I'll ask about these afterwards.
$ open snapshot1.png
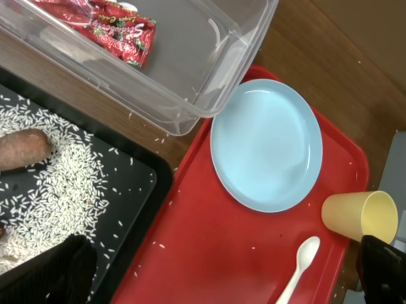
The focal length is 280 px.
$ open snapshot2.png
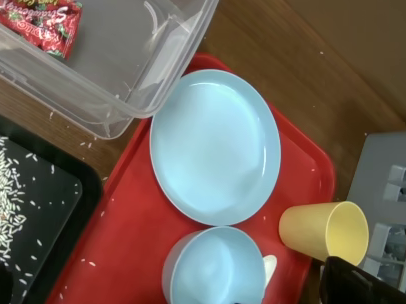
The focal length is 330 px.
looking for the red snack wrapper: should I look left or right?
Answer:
left
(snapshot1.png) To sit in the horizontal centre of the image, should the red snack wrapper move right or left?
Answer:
right
